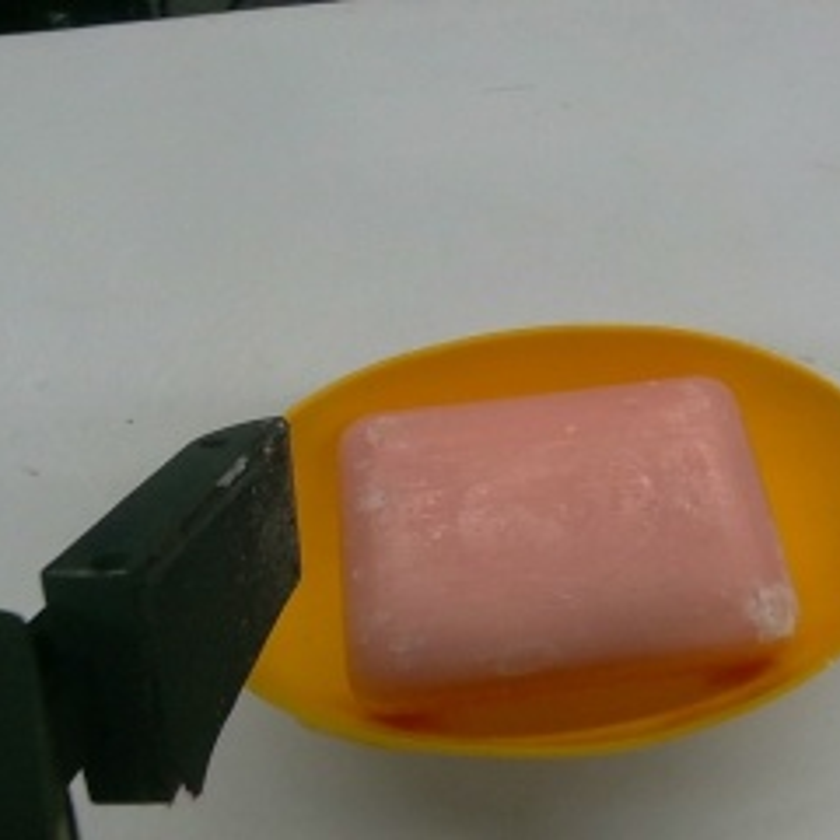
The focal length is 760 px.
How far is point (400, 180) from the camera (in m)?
0.241
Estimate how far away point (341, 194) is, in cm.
23.9
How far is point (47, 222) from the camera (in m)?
0.233
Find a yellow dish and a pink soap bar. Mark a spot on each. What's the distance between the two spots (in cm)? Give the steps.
Yellow dish: pixel (817, 435), depth ≈ 14.6 cm
Pink soap bar: pixel (565, 551), depth ≈ 12.8 cm
Offset in the image plane ≈ 5.3 cm
Depth offset = 14.6 - 12.8 = 1.8 cm
Total distance = √(offset in the image plane² + depth offset²) = √(5.3² + 1.8²) = 5.6 cm
